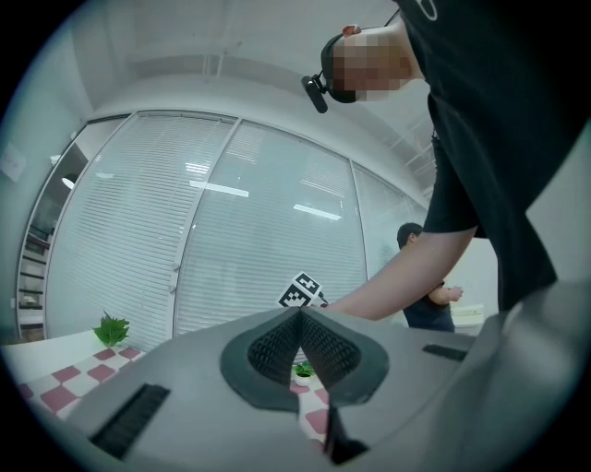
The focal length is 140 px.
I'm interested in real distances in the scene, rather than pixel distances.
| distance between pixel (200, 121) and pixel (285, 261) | 119.1 cm |
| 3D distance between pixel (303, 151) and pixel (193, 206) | 87.6 cm |
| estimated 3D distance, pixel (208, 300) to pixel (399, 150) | 357.0 cm |
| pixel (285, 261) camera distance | 74.0 cm |
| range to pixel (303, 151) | 100.4 cm |
